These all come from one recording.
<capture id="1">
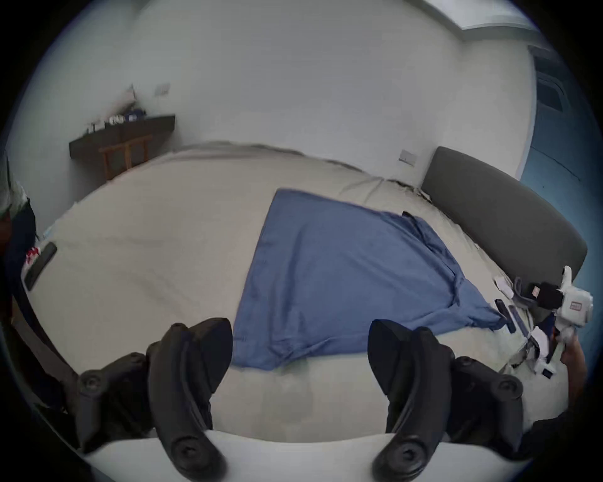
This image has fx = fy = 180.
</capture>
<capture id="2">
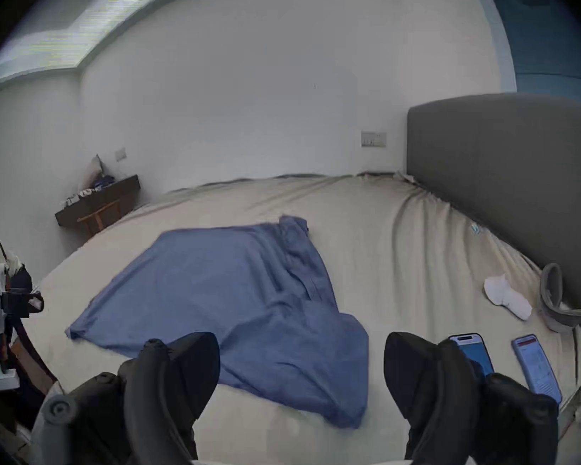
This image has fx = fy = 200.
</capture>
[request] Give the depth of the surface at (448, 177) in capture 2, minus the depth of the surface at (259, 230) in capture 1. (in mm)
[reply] 344 millimetres
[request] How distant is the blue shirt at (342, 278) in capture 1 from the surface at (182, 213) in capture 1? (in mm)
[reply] 405 millimetres
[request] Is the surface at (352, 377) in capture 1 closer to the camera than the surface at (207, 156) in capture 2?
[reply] yes
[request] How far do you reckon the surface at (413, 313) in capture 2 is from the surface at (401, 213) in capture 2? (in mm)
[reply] 469 millimetres
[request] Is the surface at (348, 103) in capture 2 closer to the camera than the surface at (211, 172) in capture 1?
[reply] no
